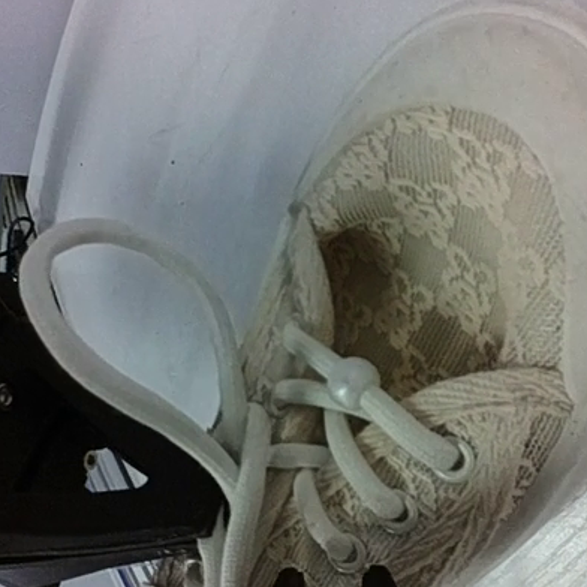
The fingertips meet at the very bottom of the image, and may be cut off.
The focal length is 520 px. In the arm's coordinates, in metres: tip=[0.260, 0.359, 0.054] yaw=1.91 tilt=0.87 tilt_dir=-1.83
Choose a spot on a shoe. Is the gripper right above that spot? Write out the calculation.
Shoe: at (493, 279)
Where the gripper would land: (349, 581)
Offset right in the image ≈ 0.020 m
Offset up in the image ≈ 0.060 m
Image right, in the arm's axes = (cos(yaw), sin(yaw)) = (cos(1.91), sin(1.91)) = (-0.333, 0.943)
Image up, in the arm's axes = (-sin(yaw), cos(yaw)) = (-0.943, -0.333)
Move = offset right × image right + offset up × image up = 0.020 × (-0.333, 0.943) + 0.060 × (-0.943, -0.333) = (-0.063, -0.001) m
New position = tip + move = (0.260, 0.359) + (-0.063, -0.001) = (0.197, 0.358) m
Length of the move = √((-0.063)² + (-0.001)²) = 0.063 m
Lined up (within 0.02 m)? 0.063 ≥ 0.02, so no
